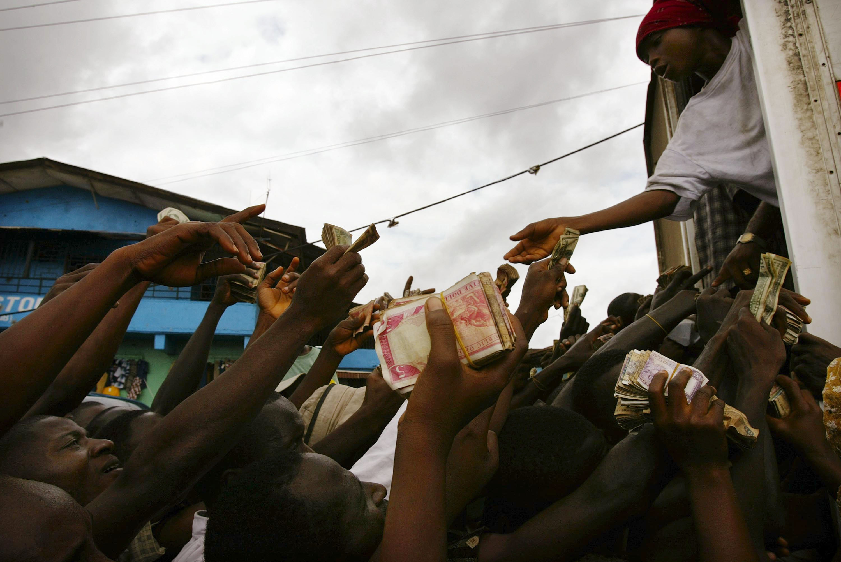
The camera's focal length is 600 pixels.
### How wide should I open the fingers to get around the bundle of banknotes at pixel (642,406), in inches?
3.3 inches

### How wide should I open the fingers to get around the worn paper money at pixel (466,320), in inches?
2.9 inches

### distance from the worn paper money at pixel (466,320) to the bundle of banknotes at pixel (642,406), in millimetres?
246 millimetres

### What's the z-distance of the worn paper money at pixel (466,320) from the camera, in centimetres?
55.8 centimetres

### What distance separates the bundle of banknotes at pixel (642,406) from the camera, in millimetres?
656 millimetres

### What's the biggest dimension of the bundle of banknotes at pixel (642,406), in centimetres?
16.2 centimetres

